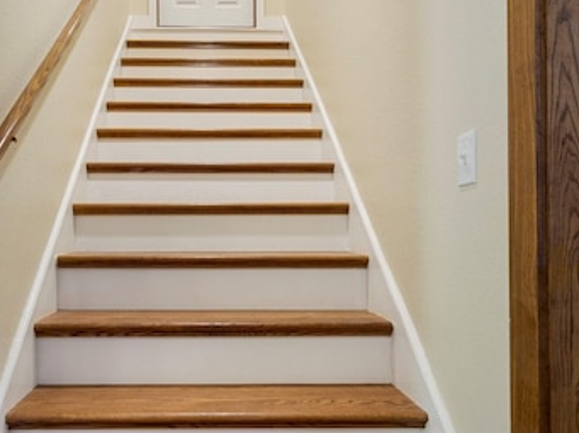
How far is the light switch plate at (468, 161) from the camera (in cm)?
129.9
